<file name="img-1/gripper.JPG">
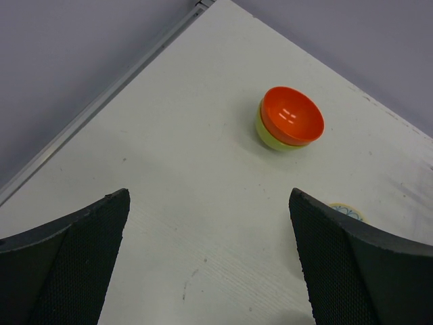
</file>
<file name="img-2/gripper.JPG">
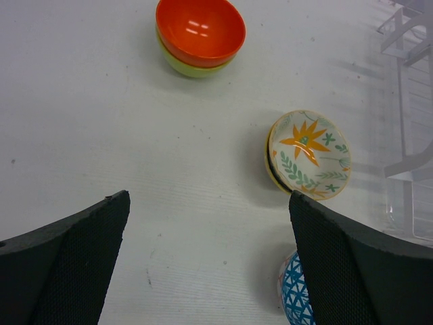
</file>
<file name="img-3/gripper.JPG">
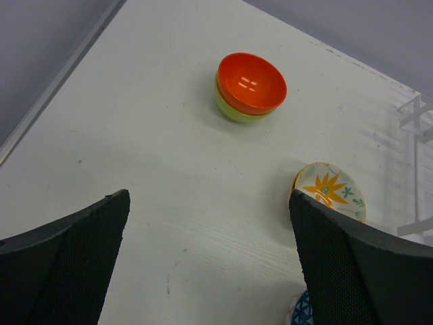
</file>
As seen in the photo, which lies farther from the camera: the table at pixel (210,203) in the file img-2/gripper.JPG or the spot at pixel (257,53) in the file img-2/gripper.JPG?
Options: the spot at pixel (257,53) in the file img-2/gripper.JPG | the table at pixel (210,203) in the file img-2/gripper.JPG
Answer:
the spot at pixel (257,53) in the file img-2/gripper.JPG
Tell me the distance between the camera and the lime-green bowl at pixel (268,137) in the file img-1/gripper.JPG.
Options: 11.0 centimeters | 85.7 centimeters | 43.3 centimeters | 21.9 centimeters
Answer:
43.3 centimeters
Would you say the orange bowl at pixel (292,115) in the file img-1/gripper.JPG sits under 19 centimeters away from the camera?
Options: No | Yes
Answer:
No
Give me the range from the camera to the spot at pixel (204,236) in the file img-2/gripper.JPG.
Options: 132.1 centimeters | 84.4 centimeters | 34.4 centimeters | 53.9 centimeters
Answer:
34.4 centimeters
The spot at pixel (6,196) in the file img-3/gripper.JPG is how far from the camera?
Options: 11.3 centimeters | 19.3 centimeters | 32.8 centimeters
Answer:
32.8 centimeters
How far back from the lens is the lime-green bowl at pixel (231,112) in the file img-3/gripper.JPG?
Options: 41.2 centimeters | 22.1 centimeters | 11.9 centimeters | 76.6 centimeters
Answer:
41.2 centimeters
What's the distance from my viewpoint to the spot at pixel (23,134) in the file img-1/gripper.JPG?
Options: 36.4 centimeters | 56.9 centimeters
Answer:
36.4 centimeters
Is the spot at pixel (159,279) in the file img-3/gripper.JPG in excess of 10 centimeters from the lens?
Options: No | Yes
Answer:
Yes
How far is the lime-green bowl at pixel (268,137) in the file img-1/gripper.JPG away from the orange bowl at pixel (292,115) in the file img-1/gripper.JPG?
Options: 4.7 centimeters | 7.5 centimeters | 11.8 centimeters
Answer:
7.5 centimeters
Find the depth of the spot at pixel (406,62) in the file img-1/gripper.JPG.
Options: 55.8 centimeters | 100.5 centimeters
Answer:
55.8 centimeters
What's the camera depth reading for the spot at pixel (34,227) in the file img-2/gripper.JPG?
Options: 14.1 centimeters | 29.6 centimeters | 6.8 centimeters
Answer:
29.6 centimeters
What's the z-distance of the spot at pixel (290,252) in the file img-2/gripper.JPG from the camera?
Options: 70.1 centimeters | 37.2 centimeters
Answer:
37.2 centimeters
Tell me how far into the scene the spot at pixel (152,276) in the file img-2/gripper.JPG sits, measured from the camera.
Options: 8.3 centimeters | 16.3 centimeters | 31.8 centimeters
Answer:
31.8 centimeters
